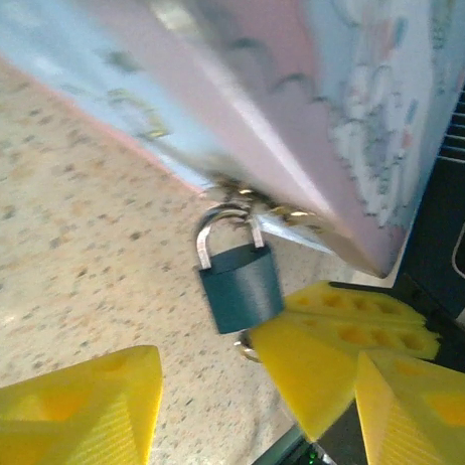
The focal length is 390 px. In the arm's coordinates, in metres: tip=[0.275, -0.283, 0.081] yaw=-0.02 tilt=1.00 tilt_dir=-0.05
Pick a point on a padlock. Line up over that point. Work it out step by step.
Padlock: pixel (240, 279)
Where the gripper would land: (78, 273)
Offset right in the image ~ 0.021 m
Offset up in the image ~ 0.004 m
Image right, in the arm's axes = (cos(yaw), sin(yaw)) = (cos(-0.02), sin(-0.02)) = (1.000, -0.020)
Image up, in the arm's axes = (-sin(yaw), cos(yaw)) = (0.020, 1.000)
Move = offset right * image right + offset up * image up = 0.021 * (1.000, -0.020) + 0.004 * (0.020, 1.000) = (0.021, 0.004) m
New position = tip + move = (0.275, -0.283) + (0.021, 0.004) = (0.296, -0.279) m
Distance to move = sqrt(0.021**2 + 0.004**2) = 0.021 m
Already lined up (within 0.02 m)? 0.021 >= 0.02, so no
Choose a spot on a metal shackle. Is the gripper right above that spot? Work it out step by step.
Metal shackle: pixel (217, 213)
Where the gripper would land: (78, 273)
Offset right in the image ~ 0.022 m
Offset up in the image ~ 0.023 m
Image right, in the arm's axes = (cos(yaw), sin(yaw)) = (cos(-0.02), sin(-0.02)) = (1.000, -0.020)
Image up, in the arm's axes = (-sin(yaw), cos(yaw)) = (0.020, 1.000)
Move = offset right * image right + offset up * image up = 0.022 * (1.000, -0.020) + 0.023 * (0.020, 1.000) = (0.022, 0.023) m
New position = tip + move = (0.275, -0.283) + (0.022, 0.023) = (0.297, -0.260) m
Distance to move = sqrt(0.022**2 + 0.023**2) = 0.032 m
Lined up (within 0.02 m)? 0.032 >= 0.02, so no
